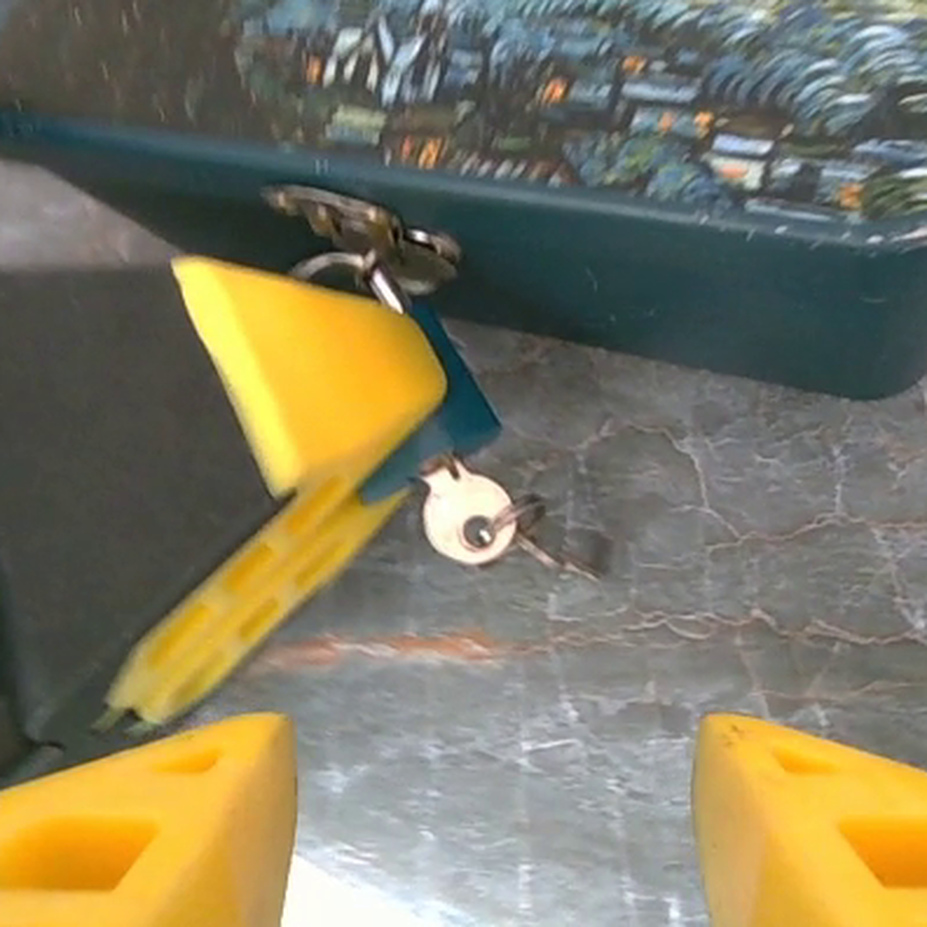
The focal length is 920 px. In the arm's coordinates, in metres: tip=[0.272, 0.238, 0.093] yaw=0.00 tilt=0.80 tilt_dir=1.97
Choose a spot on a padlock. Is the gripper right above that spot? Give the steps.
Padlock: at (462, 415)
Spot straight below the gripper: (657, 718)
Gap right in the picture ≈ -0.019 m
Gap up in the picture ≈ 0.046 m
Picture right, in the arm's axes = (cos(yaw), sin(yaw)) = (cos(0.00), sin(0.00)) = (1.000, 0.000)
Picture up, in the arm's axes = (-sin(yaw), cos(yaw)) = (0.000, 1.000)
Move = gap right * picture right + gap up * picture up = -0.019 * (1.000, 0.000) + 0.046 * (0.000, 1.000) = (-0.019, 0.046) m
New position = tip + move = (0.272, 0.238) + (-0.019, 0.046) = (0.253, 0.284) m
Distance to move = sqrt((-0.019)^2 + 0.046^2) = 0.050 m
Lined up (within 0.02 m)? 0.050 >= 0.02, so no
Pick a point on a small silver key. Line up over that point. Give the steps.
Small silver key: at (469, 513)
Spot straight below the gripper: (657, 718)
Gap right in the picture ≈ -0.019 m
Gap up in the picture ≈ 0.032 m
Picture right, in the arm's axes = (cos(yaw), sin(yaw)) = (cos(0.00), sin(0.00)) = (1.000, 0.000)
Picture up, in the arm's axes = (-sin(yaw), cos(yaw)) = (0.000, 1.000)
Move = gap right * picture right + gap up * picture up = -0.019 * (1.000, 0.000) + 0.032 * (0.000, 1.000) = (-0.019, 0.032) m
New position = tip + move = (0.272, 0.238) + (-0.019, 0.032) = (0.253, 0.270) m
Distance to move = sqrt((-0.019)^2 + 0.032^2) = 0.037 m
Lined up before moving (within 0.02 m)? 0.037 >= 0.02, so no
